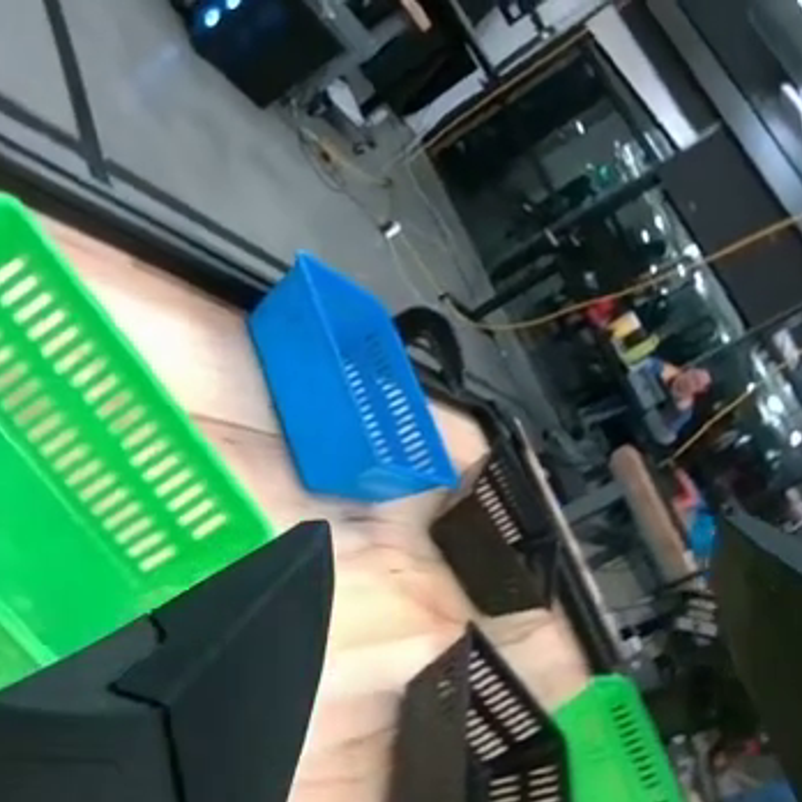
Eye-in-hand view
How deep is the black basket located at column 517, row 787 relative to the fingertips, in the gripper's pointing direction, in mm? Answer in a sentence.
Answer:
Only counting the approach direction, the black basket located at column 517, row 787 is forward of the fingertip plane by 244 millimeters.
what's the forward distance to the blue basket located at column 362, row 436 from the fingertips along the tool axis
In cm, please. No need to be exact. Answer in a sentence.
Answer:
The approach depth from the fingertips to the blue basket located at column 362, row 436 is about 30 centimeters.
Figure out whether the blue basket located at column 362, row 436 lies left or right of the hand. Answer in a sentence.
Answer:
Relative to the gripper, the blue basket located at column 362, row 436 is on the left.
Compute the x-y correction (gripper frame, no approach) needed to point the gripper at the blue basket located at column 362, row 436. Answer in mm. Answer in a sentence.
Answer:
To center the blue basket located at column 362, row 436 on the tool axis, the gripper moves 63 millimeters to the left and 95 millimeters down.
